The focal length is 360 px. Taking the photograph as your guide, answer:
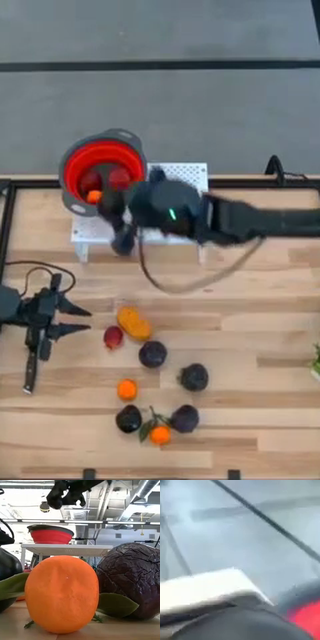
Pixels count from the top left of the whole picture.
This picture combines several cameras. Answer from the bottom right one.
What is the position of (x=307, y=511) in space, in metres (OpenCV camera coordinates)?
(0.572, -0.409, 3.237)

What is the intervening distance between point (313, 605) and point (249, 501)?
3.065 m

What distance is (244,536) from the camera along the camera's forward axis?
2692mm

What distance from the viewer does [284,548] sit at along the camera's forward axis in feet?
8.553

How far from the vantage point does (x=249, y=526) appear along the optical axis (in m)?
2.860

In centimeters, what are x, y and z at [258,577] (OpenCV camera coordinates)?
(11.0, 11.3, 222.5)

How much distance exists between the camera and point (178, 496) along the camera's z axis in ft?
10.702

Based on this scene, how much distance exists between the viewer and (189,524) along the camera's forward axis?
9.087 feet

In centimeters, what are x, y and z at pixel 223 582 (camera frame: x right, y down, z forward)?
(-3.2, 4.2, 66.1)

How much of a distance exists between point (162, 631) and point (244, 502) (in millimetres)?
2826

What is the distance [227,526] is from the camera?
9.234 ft

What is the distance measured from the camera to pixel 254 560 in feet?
7.911

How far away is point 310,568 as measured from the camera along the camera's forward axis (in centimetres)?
239.7

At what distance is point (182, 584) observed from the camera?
0.645 m
